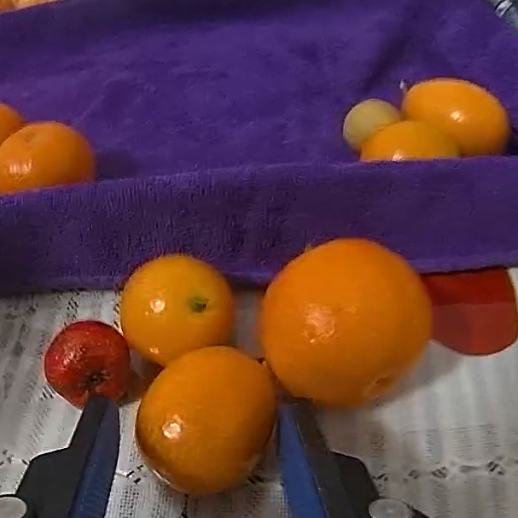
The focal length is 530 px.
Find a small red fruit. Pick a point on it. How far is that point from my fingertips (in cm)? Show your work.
Where the fingertips would meet: pixel (201, 423), depth ~ 12.9 cm
Small red fruit: pixel (88, 361), depth ~ 13.6 cm
Ahead = object depth - fingertip depth = 13.6 - 12.9 = 0.7 cm
Right of the fingertips ~ -3.0 cm
Down from the fingertips ~ -1.5 cm
Straight-line distance = sqrt(ahead**2 + right**2 + down**2) = sqrt(0.7**2 + (-3.0)**2 + (-1.5)**2) = 3.4 cm
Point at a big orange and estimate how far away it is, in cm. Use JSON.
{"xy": [346, 321], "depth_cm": 11.4}
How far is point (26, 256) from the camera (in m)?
0.17
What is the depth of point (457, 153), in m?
0.15
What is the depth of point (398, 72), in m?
0.23
